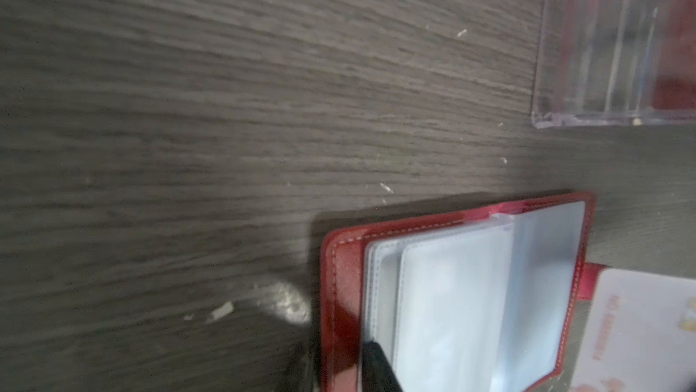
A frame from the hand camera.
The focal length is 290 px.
[request] Advance the TCP 2.4 cm along its approach direction: would it remain short of the pale card at pixel (648, 352)? (yes/no)
[reply] No
[request] Horizontal alignment with the pale card at pixel (648, 352) requires moving which way, left or right?
[reply] Right
